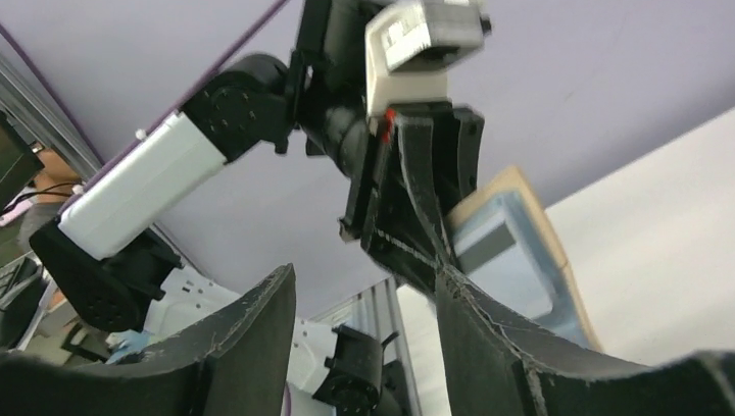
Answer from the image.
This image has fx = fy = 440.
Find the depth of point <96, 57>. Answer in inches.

About 25.5 in

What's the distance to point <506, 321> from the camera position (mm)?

About 93 mm

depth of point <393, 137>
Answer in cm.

About 24.9 cm

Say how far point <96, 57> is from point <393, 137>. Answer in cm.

About 59.9 cm

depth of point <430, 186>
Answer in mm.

About 256 mm

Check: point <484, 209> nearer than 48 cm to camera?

Yes

